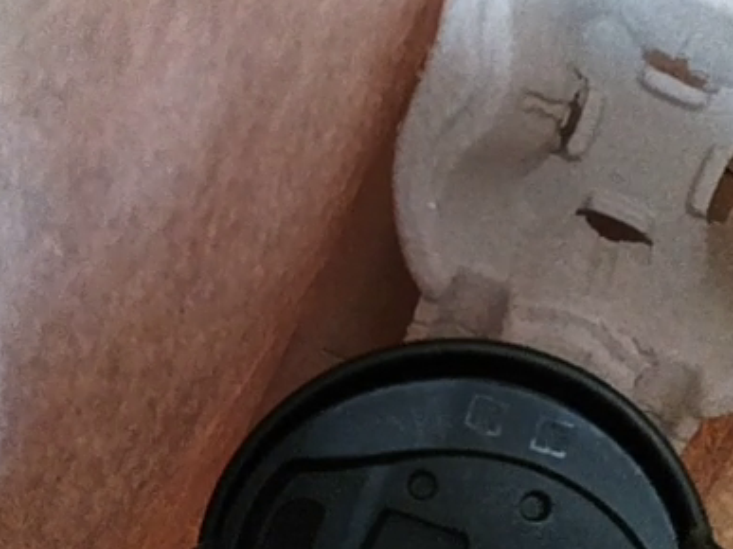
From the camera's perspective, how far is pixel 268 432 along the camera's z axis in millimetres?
92

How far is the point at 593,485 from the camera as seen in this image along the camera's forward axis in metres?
0.081

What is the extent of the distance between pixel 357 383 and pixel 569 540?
0.124ft

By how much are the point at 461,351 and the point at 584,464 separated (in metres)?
0.023

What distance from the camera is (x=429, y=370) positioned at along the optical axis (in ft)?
0.299

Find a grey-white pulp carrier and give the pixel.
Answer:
[661, 161]

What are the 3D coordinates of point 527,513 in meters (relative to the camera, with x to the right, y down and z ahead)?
(0.021, 0.032, 0.082)

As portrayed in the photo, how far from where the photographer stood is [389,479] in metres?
0.087

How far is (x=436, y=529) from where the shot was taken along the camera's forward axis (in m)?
0.083

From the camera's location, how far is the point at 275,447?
9.1 cm

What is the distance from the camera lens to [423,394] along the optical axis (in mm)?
90

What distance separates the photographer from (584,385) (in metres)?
0.085

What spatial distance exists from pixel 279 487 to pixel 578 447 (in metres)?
0.042

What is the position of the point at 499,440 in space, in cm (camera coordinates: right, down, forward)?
(1.8, 2.3, 8.5)
